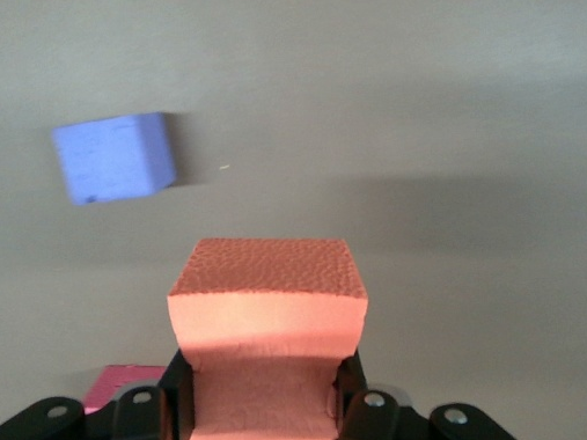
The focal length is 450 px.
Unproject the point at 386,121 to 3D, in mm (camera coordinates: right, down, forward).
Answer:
(75, -81, 362)

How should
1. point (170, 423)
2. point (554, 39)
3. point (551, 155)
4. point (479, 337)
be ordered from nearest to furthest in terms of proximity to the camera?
1. point (170, 423)
2. point (554, 39)
3. point (551, 155)
4. point (479, 337)

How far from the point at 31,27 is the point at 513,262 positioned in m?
0.446

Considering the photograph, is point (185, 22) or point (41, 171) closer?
point (185, 22)

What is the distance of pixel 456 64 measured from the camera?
348 millimetres

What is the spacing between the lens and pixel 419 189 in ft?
1.243

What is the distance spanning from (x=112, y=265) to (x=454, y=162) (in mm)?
312

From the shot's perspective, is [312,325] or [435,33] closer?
[312,325]

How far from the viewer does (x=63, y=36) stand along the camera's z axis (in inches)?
13.71

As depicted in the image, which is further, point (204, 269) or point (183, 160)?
point (183, 160)

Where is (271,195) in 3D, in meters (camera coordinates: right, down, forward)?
(-0.019, -0.021, 0.383)

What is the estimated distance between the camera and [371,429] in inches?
4.02

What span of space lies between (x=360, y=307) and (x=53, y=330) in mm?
393

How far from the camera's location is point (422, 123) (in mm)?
362

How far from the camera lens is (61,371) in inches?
17.30

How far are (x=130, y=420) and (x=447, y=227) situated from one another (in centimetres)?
33.3

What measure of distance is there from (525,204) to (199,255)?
32.1 centimetres

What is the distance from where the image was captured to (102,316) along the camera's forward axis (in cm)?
42.1

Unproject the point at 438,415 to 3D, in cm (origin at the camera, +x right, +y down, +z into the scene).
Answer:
(3.5, 4.7, 11.0)

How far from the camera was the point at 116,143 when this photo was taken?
0.312 metres

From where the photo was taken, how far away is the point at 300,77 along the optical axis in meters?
0.354

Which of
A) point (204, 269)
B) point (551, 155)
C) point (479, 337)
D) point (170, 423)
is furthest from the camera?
point (479, 337)

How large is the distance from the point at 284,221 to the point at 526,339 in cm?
25.3
